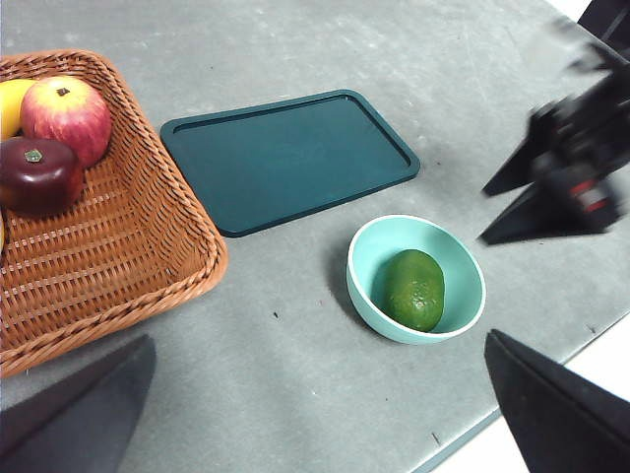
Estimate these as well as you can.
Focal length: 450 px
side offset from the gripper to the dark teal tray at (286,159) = 1.6 in left.
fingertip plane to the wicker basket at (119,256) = 9.1 in.
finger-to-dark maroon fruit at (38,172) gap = 11.9 in.
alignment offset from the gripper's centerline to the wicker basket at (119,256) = 6.6 in left / 2.8 in down.
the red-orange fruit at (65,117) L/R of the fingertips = Left.
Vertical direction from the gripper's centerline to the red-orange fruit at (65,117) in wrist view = Up.
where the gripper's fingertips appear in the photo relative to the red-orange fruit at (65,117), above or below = Below.
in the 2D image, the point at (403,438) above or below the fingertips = Below.
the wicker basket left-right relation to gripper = Left.
